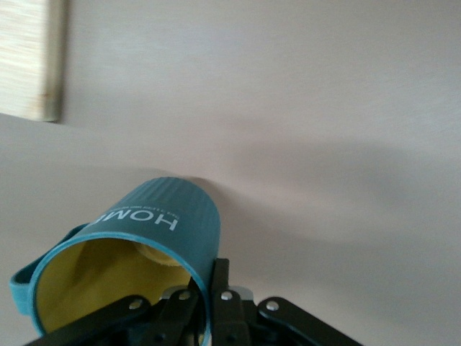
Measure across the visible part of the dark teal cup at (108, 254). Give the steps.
True span ≈ 7.3 cm
Endpoints: (49, 251), (213, 262)
Apparent span = √((213 - 49)² + (262 - 251)²) = 164 px
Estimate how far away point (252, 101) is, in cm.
21.1
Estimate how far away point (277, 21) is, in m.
0.197
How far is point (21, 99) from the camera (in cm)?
21.6
